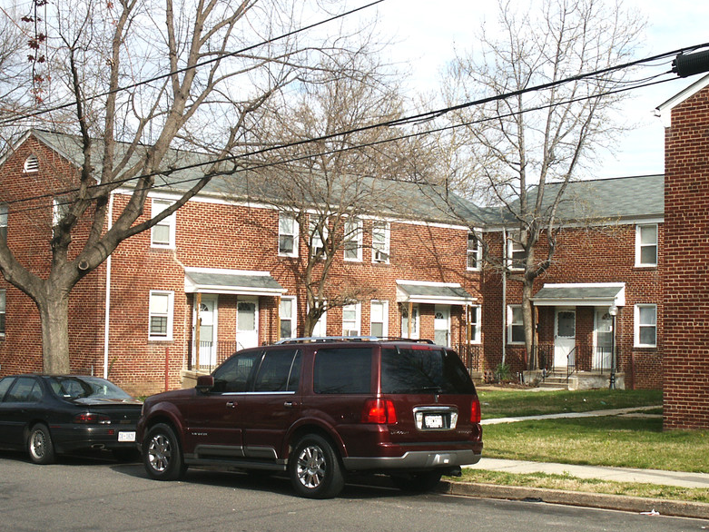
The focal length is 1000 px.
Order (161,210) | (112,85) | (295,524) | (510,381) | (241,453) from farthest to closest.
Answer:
(510,381) → (161,210) → (112,85) → (241,453) → (295,524)

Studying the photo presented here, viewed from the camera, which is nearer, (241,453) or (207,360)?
(241,453)

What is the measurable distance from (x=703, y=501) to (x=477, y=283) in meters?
28.5

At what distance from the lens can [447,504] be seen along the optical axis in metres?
11.9

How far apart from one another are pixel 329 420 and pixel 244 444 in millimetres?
1509

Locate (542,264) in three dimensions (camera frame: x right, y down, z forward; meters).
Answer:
(6.53, -0.05, 34.83)

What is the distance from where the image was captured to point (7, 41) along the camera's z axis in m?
27.8

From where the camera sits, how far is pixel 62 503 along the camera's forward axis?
11.6 meters

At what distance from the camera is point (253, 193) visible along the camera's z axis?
31.8m

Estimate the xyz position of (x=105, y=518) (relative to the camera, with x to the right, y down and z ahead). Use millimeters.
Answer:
(-2620, 2663, 10492)

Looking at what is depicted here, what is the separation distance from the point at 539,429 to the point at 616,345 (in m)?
15.8

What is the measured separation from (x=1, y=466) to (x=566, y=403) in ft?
52.2

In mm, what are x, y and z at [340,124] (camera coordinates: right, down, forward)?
(-393, -4075, 29041)

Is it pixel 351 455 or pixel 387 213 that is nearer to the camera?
pixel 351 455

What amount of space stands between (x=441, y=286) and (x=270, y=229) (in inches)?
314

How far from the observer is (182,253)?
30919mm

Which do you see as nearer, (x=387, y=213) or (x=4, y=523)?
(x=4, y=523)

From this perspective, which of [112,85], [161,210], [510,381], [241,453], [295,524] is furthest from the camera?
[510,381]

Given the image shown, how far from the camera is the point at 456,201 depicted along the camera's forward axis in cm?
4073

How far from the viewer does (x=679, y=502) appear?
1115 centimetres

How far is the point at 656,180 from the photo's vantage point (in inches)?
1458

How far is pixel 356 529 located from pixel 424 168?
26.7 metres

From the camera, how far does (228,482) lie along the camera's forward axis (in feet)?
45.3
